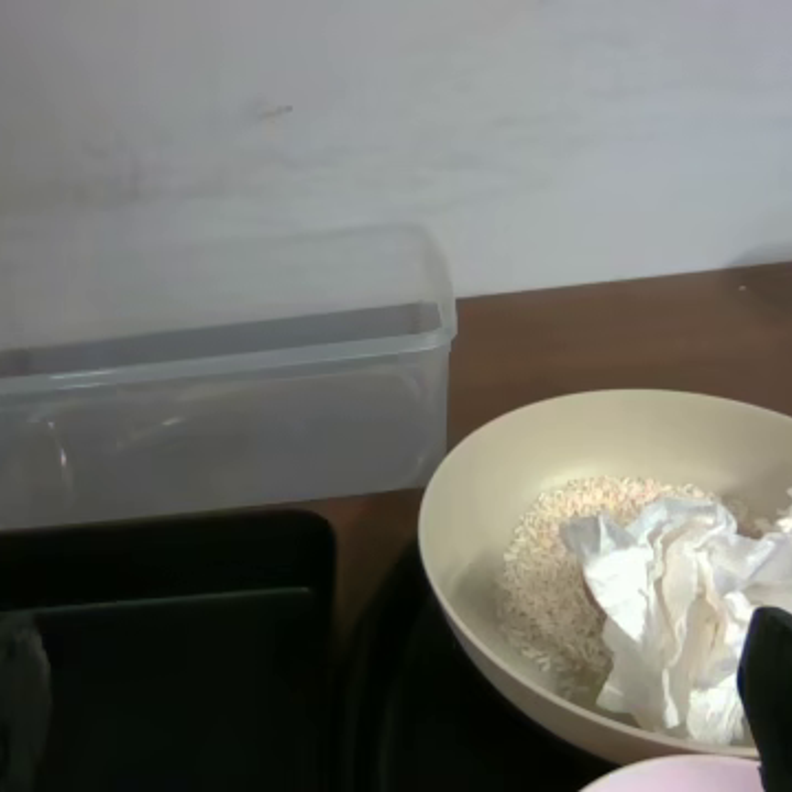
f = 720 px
The round tray seen at (434, 735) closer than 300 millimeters to the fingertips? Yes or no? Yes.
